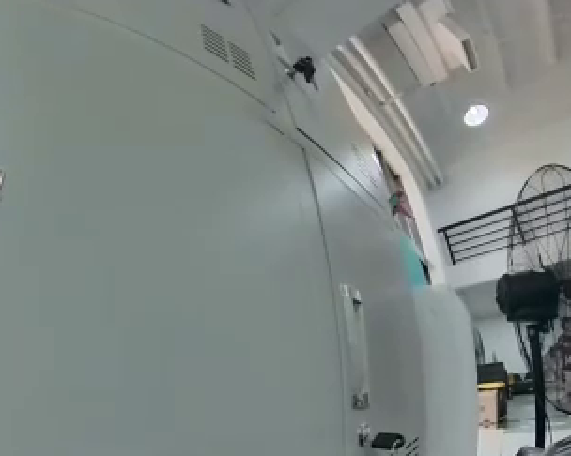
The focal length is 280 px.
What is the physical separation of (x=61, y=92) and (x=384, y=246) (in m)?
0.394

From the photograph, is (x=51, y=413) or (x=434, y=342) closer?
(x=51, y=413)

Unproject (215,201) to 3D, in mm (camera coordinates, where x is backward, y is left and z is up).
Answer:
(-167, 39, 16)

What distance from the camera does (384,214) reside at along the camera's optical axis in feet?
1.582

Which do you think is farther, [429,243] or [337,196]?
[429,243]

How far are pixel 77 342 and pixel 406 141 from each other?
5.756 meters

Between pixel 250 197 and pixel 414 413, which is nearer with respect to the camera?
pixel 250 197

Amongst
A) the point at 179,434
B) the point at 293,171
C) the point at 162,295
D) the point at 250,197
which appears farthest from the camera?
the point at 293,171

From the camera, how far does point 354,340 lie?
0.238 meters

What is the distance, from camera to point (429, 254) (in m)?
5.354

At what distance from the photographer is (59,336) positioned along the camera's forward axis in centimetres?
6.9

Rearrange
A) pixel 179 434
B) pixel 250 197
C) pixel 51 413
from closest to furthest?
pixel 51 413
pixel 179 434
pixel 250 197

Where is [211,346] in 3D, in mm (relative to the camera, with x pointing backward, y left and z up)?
(-119, 32, -53)

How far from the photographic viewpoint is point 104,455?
0.060 metres

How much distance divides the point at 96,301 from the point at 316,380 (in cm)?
14.8

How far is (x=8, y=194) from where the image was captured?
77mm

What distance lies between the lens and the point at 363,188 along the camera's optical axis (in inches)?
17.49

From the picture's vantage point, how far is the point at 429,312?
0.435 metres

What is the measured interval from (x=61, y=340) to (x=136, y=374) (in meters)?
0.032

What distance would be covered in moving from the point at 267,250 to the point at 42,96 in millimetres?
153

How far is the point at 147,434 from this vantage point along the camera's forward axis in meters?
0.076

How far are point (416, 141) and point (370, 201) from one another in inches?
216.51

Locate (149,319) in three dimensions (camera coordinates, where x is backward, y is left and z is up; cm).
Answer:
(-10.0, 5.3, -3.5)
